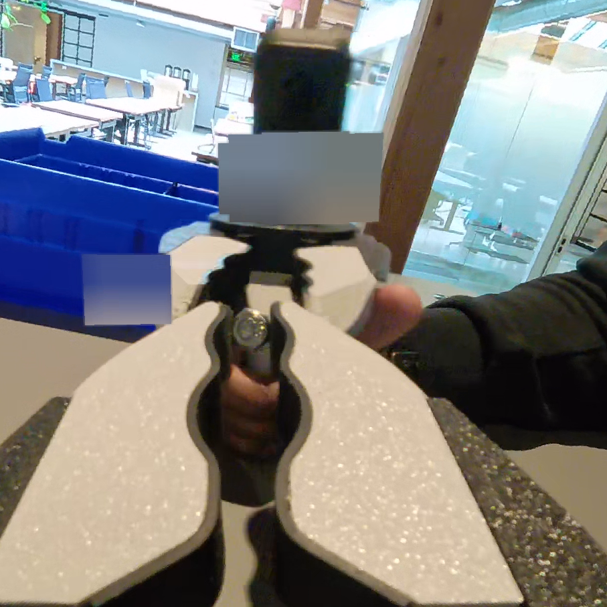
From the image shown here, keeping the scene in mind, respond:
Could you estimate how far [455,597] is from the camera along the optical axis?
0.064 meters

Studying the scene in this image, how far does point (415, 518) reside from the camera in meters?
0.074

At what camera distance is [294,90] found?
0.844ft

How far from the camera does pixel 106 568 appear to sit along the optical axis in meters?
0.062

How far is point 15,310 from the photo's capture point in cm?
37.6

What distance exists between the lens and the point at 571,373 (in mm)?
405

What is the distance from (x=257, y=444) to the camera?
279 millimetres

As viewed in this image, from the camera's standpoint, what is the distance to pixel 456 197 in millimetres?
4521

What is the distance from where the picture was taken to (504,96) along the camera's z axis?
4270 millimetres
